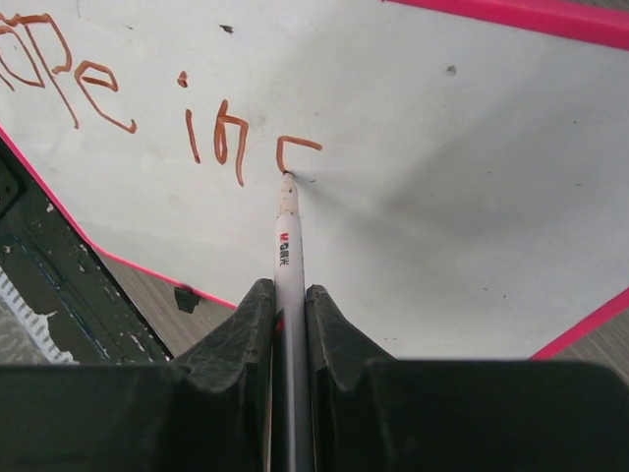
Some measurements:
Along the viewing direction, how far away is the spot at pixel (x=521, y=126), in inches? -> 4.9 inches
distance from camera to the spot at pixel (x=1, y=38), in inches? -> 7.4 inches
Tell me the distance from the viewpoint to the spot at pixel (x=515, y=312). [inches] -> 7.7 inches
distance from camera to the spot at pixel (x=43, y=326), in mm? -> 442 millimetres
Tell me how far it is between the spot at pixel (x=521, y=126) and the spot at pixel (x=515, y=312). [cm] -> 10.3 centimetres
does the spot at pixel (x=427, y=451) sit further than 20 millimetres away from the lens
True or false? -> True
